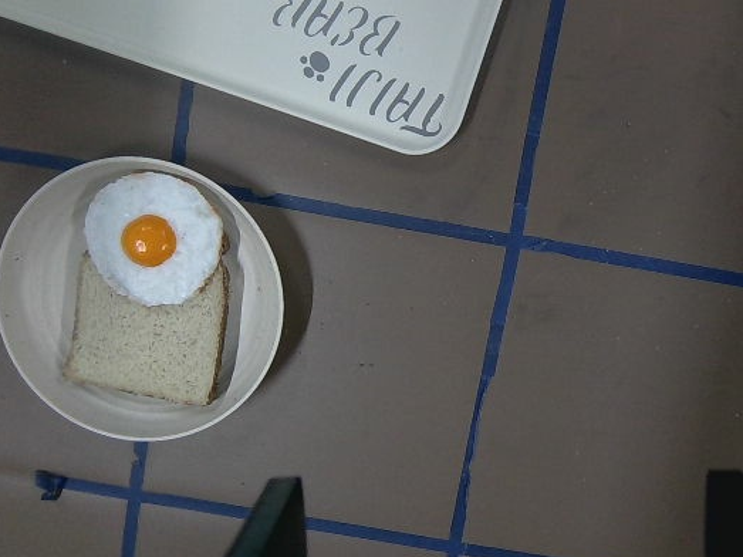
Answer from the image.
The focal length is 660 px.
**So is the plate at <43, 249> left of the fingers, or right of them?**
Left

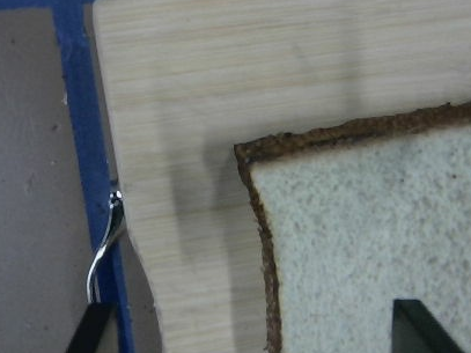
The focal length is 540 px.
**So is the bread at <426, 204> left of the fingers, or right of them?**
Right

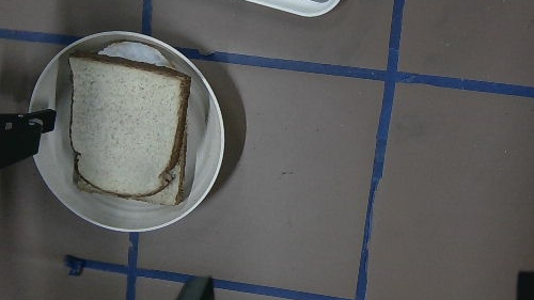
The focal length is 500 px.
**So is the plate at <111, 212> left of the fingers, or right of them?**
Left

